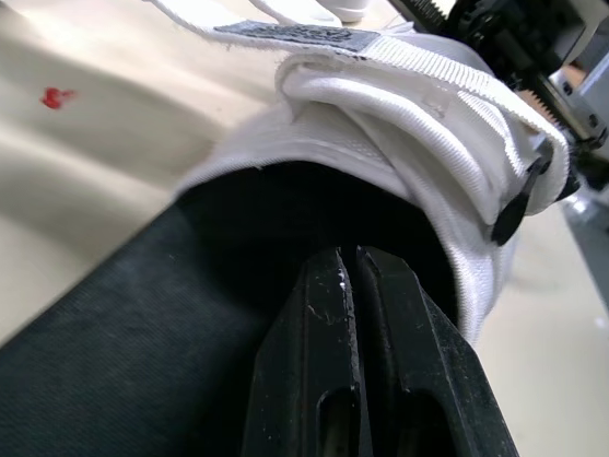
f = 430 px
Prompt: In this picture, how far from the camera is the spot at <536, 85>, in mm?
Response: 177 millimetres

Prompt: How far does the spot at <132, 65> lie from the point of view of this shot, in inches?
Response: 7.8 inches

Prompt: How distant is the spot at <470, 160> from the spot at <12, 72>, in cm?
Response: 17.5 centimetres

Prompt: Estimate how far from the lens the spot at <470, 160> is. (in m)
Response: 0.098 metres

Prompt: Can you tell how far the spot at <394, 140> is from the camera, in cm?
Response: 9.9 centimetres

